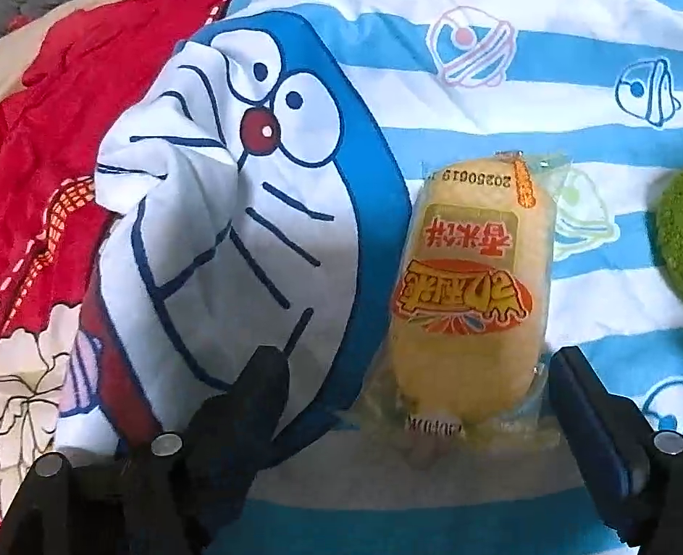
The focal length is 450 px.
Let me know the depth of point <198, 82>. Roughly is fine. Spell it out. Fourteen centimetres.
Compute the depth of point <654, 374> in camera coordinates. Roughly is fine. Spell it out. Eleven centimetres.
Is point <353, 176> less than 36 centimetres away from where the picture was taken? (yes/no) Yes.
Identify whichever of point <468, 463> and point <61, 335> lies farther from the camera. Point <61, 335>.
